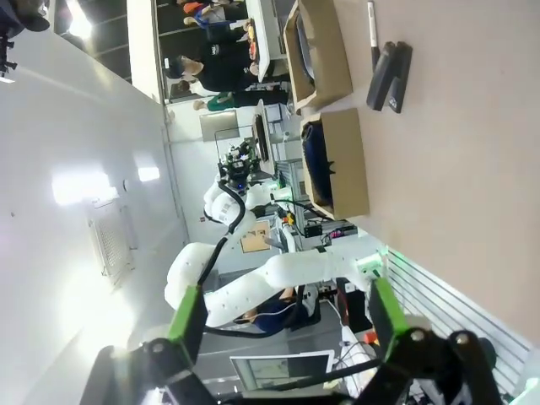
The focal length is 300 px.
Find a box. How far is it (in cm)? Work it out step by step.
Location: (340, 124)
Edge pixels: (327, 112), (340, 219)
Span in the image = sqrt((340 - 327)^2 + (219 - 112)^2) = 108 px
True span: about 23.6 cm
Depth = focal length * true span / span in the image = 300 * 23.6 / 108 = 65.6 cm
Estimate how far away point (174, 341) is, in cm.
10.9
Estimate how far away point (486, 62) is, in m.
0.242
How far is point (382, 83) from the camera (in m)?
0.410
